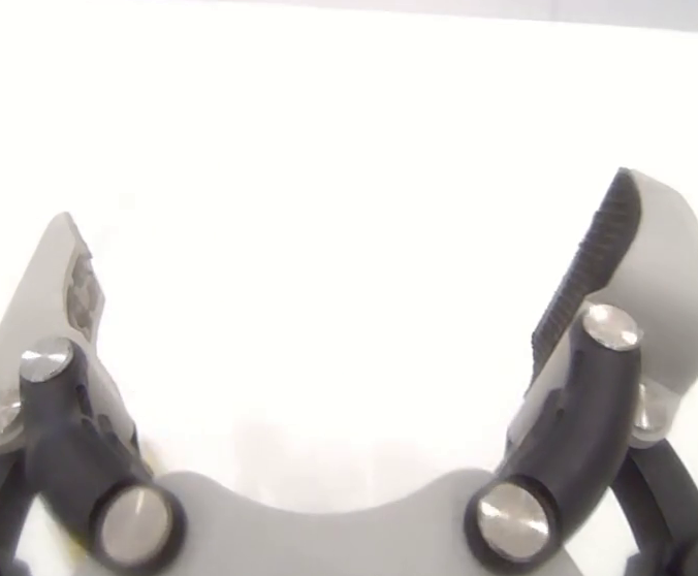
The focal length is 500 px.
Measured point to point, the surface at (155,385) and the surface at (569,187) are twenty-five centimetres apart.
The picture puts the surface at (453,387) at a depth of twenty-four centimetres.
The range from the camera to the surface at (480,278) is twenty-seven centimetres.
Between the surface at (260,31) and the surface at (187,282), the one lying at greater depth is the surface at (260,31).
The z-distance from the camera to the surface at (569,187) is twenty-nine centimetres.
The z-distance from the camera to the surface at (155,385) is twenty-six centimetres.
From where the picture was taken, the surface at (391,437) is about twenty-three centimetres away.
Measured point to point, the surface at (260,31) and the surface at (480,278) are thirty centimetres apart.
